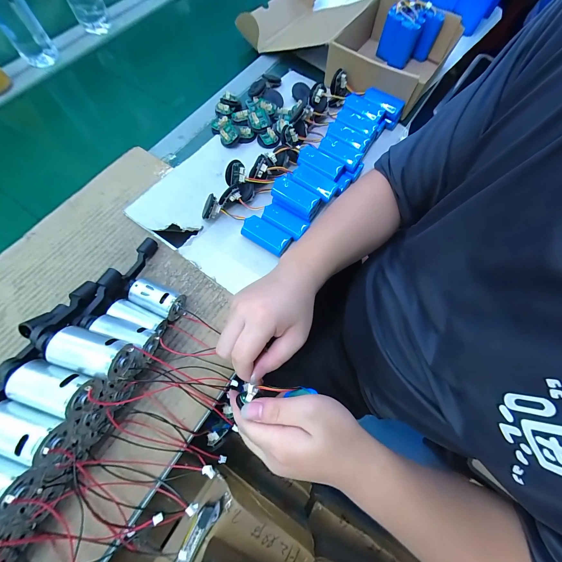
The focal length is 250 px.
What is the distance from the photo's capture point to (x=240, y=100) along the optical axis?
462 millimetres

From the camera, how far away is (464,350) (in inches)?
9.10

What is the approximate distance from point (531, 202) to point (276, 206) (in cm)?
27.3

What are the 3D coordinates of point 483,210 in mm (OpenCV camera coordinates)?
(169, -58, 208)

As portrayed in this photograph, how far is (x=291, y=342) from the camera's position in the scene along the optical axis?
247mm

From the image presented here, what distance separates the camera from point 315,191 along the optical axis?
14.52 inches

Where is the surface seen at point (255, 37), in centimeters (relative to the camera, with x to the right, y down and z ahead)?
(-5.5, -53.5, 55.0)

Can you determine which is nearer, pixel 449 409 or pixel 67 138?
pixel 449 409

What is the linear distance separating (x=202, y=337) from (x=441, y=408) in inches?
11.08

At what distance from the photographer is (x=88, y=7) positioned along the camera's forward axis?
0.503 meters

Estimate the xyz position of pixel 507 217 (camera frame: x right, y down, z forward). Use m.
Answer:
(0.175, -0.049, 0.194)

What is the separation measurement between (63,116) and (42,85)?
68mm

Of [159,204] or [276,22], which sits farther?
[276,22]

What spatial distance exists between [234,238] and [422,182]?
250 millimetres

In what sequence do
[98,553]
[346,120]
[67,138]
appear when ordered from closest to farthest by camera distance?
[98,553]
[346,120]
[67,138]

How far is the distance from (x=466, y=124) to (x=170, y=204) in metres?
0.371

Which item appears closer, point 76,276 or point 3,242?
point 76,276

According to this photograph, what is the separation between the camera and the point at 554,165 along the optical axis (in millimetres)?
167

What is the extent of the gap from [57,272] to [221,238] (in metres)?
0.223

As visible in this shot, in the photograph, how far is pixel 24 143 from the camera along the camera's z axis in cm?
52.7

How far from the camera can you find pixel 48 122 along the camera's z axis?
1.771 ft

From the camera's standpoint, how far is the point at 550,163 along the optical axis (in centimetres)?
16.8

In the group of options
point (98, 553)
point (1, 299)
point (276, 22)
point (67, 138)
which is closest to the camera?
point (98, 553)
